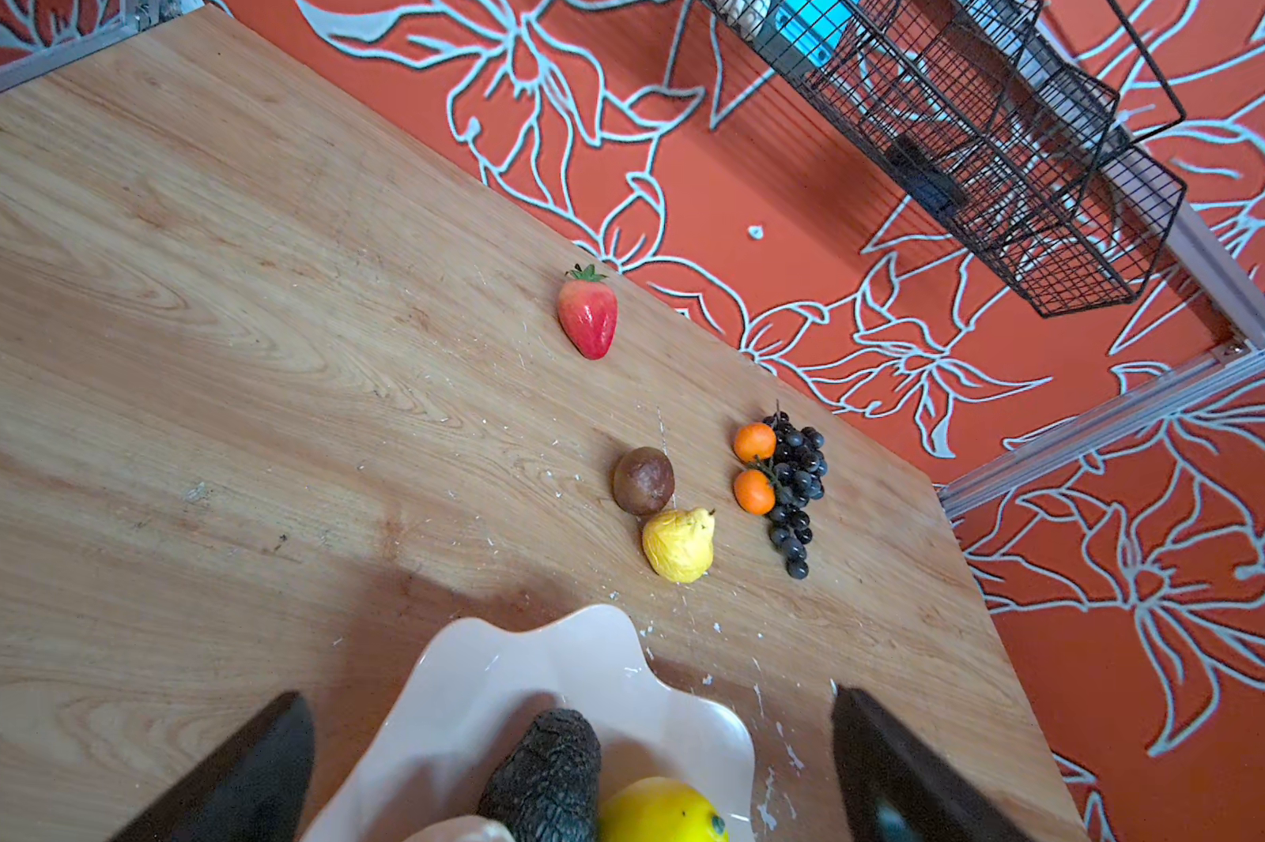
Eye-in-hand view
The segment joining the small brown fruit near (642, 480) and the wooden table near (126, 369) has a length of 0.34 metres.
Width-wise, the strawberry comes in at 0.06 metres.
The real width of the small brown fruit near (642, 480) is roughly 0.05 metres.
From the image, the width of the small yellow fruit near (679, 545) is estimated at 0.05 metres.
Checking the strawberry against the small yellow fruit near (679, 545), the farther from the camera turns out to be the strawberry.
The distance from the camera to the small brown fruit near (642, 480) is 0.42 metres.
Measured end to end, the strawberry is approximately 0.09 metres.
